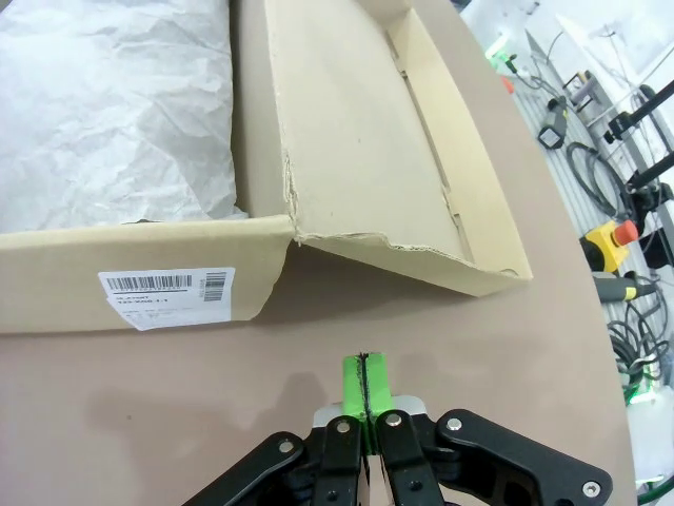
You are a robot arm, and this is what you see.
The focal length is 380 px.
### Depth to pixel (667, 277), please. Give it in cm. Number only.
78.0

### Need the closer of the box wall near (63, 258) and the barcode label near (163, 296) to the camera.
box wall

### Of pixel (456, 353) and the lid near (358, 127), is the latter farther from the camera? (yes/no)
no

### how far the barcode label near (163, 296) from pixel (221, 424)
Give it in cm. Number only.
9.5

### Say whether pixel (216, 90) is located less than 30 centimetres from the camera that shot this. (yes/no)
yes

